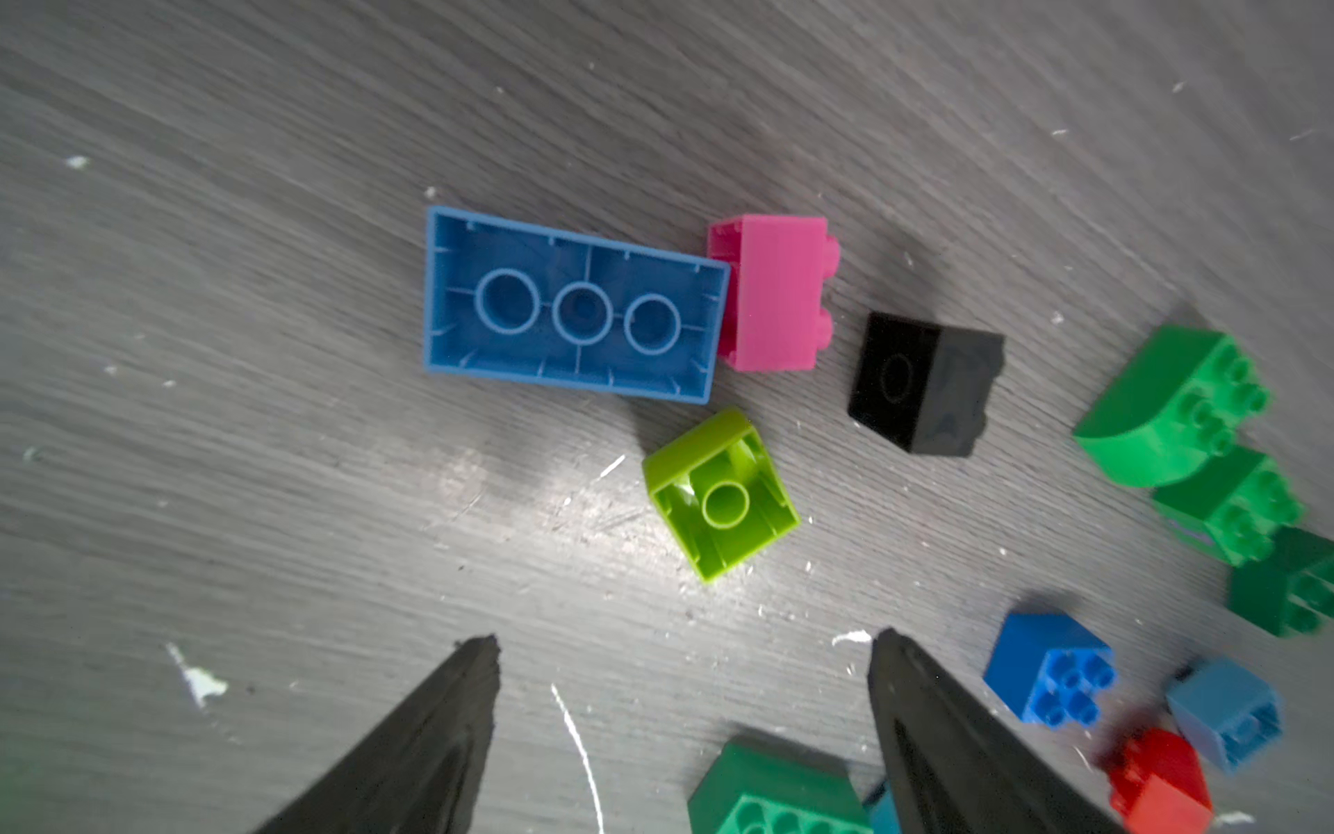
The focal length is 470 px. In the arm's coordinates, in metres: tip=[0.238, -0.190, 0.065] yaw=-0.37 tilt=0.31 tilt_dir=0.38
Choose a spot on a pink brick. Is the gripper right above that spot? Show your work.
Pink brick: pixel (780, 253)
Going straight down, the gripper lands at: (640, 528)
Offset right in the picture: about 0.027 m
Offset up in the picture: about 0.076 m
Picture right, in the arm's axes = (cos(yaw), sin(yaw)) = (cos(-0.37), sin(-0.37)) = (0.932, -0.362)
Picture up, in the arm's axes = (-sin(yaw), cos(yaw)) = (0.362, 0.932)
Move = offset right * picture right + offset up * picture up = 0.027 * (0.932, -0.362) + 0.076 * (0.362, 0.932) = (0.053, 0.061) m
Target = tip + move = (0.238, -0.190) + (0.053, 0.061) = (0.291, -0.129) m
Distance to move = sqrt(0.053^2 + 0.061^2) = 0.081 m
Lined up (within 0.02 m)? 0.081 >= 0.02, so no
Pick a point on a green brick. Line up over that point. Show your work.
Green brick: pixel (715, 488)
Going straight down, the gripper lands at: (640, 528)
Offset right in the picture: about 0.018 m
Offset up in the picture: about 0.021 m
Picture right, in the arm's axes = (cos(yaw), sin(yaw)) = (cos(-0.37), sin(-0.37)) = (0.932, -0.362)
Picture up, in the arm's axes = (-sin(yaw), cos(yaw)) = (0.362, 0.932)
Move = offset right * picture right + offset up * picture up = 0.018 * (0.932, -0.362) + 0.021 * (0.362, 0.932) = (0.024, 0.013) m
Target = tip + move = (0.238, -0.190) + (0.024, 0.013) = (0.262, -0.177) m
Distance to move = sqrt(0.024^2 + 0.013^2) = 0.027 m
Already lined up (within 0.02 m)? 0.027 >= 0.02, so no
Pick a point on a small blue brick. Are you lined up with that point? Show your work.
Small blue brick: pixel (1049, 670)
Going straight down, the gripper lands at: (640, 528)
Offset right in the picture: about 0.150 m
Offset up in the picture: about -0.063 m
Picture right, in the arm's axes = (cos(yaw), sin(yaw)) = (cos(-0.37), sin(-0.37)) = (0.932, -0.362)
Picture up, in the arm's axes = (-sin(yaw), cos(yaw)) = (0.362, 0.932)
Move = offset right * picture right + offset up * picture up = 0.150 * (0.932, -0.362) + (-0.063) * (0.362, 0.932) = (0.117, -0.113) m
Target = tip + move = (0.238, -0.190) + (0.117, -0.113) = (0.355, -0.303) m
Distance to move = sqrt(0.117^2 + (-0.113)^2) = 0.163 m
Lined up (within 0.02 m)? 0.163 >= 0.02, so no
